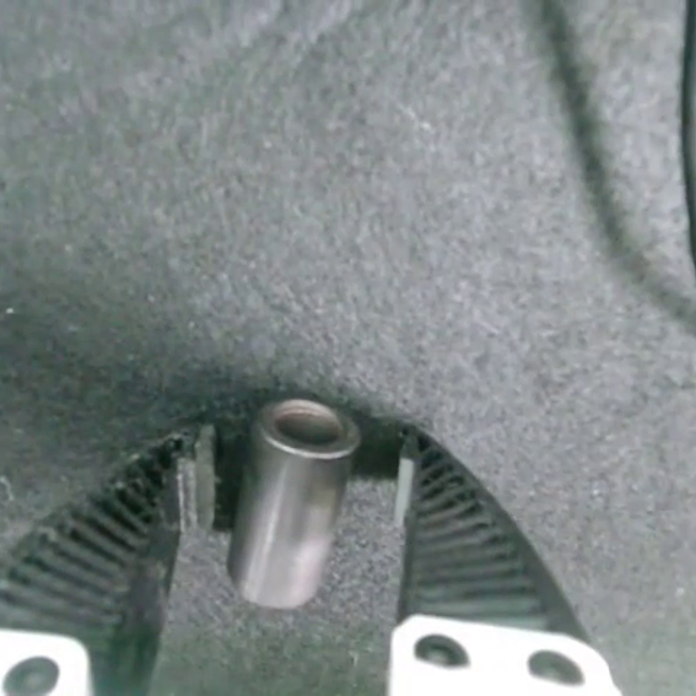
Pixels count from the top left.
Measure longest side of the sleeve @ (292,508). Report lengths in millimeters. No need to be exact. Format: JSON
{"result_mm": 45}
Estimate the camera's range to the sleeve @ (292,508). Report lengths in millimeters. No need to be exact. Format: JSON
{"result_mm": 124}
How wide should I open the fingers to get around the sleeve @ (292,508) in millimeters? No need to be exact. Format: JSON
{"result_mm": 19}
